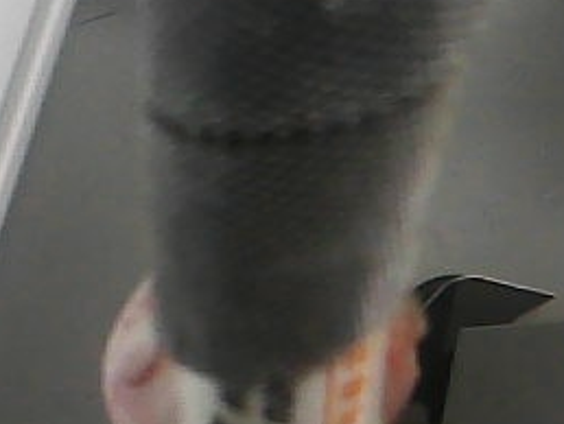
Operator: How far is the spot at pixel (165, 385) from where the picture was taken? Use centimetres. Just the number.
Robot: 8.9
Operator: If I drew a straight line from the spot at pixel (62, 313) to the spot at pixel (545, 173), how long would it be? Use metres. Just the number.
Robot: 0.551
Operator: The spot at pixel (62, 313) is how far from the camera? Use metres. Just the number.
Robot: 1.100
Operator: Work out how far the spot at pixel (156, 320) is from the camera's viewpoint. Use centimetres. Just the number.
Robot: 7.9
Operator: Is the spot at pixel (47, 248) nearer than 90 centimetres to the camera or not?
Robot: no
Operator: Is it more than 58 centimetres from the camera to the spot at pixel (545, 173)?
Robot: yes
